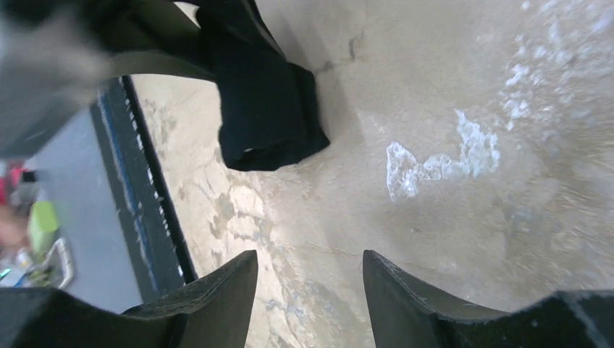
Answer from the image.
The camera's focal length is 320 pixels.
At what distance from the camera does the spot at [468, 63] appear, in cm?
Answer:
about 14.7 centimetres
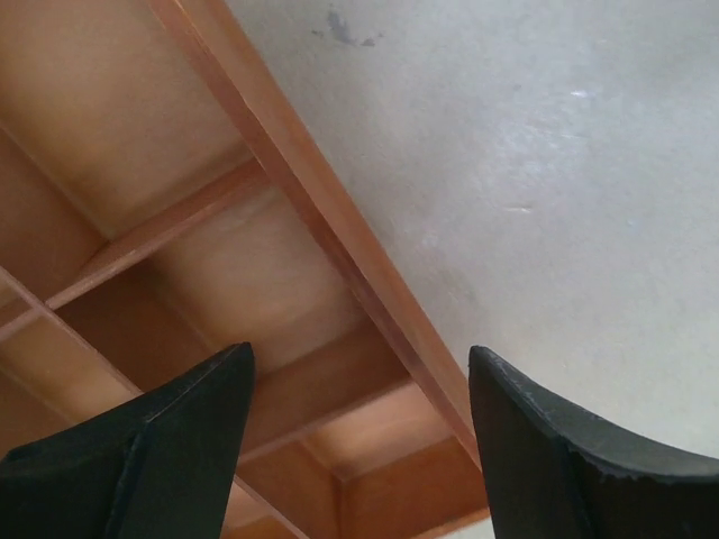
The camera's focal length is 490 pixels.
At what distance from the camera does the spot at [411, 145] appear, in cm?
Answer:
about 17.5 centimetres
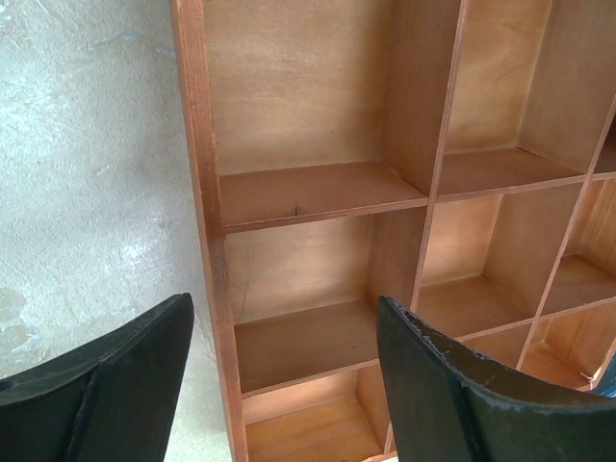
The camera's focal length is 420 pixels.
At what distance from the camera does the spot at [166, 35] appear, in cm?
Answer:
about 14.9 centimetres
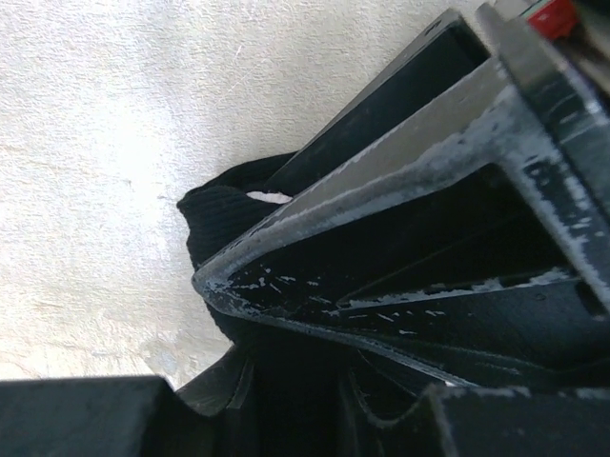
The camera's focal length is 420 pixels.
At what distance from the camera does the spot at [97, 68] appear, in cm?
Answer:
about 12.3 centimetres
